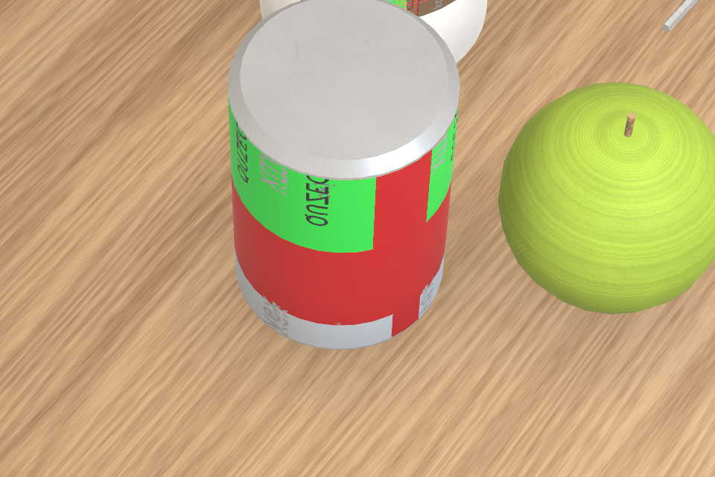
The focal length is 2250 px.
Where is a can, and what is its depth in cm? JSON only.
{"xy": [341, 169], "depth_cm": 69.5}
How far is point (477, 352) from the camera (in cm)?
78.5
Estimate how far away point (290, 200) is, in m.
0.712
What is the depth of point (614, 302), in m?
0.759
